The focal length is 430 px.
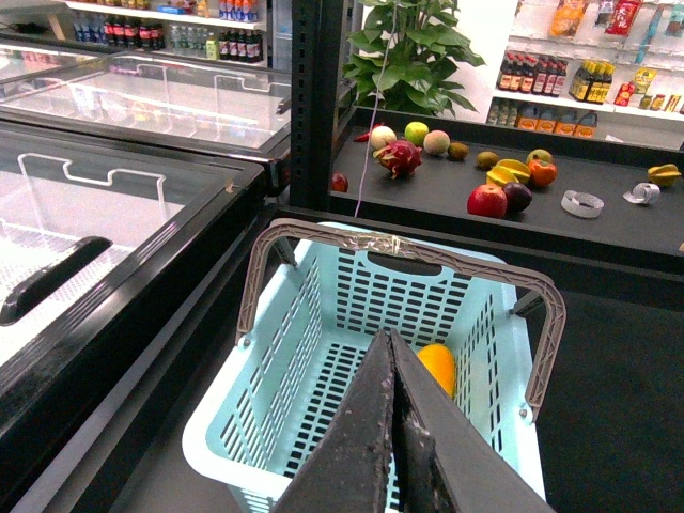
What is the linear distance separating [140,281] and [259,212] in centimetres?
39.7

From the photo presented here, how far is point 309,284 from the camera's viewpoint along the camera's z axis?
0.587 metres

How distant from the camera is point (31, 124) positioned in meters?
0.945

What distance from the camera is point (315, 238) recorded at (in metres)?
0.391

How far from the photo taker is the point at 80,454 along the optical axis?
1.399 ft

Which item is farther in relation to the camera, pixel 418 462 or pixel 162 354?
pixel 162 354

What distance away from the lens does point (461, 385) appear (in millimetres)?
575

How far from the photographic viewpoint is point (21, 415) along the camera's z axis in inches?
14.31

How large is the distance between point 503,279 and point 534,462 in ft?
0.505

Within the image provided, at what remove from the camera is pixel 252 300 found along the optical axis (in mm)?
407

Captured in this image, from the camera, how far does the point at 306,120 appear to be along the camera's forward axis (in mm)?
812

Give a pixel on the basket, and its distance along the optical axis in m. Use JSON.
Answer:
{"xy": [321, 322], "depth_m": 0.677}

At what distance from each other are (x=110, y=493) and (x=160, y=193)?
0.588 metres

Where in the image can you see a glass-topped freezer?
[107,170]

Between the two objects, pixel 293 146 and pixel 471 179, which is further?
pixel 471 179

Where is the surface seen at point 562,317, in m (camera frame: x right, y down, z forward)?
(0.187, 0.055, 0.368)

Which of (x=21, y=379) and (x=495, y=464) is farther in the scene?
(x=21, y=379)

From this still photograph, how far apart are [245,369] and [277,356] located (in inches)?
3.33

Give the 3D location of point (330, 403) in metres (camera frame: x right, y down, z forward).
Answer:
(-0.027, 0.209, 0.591)
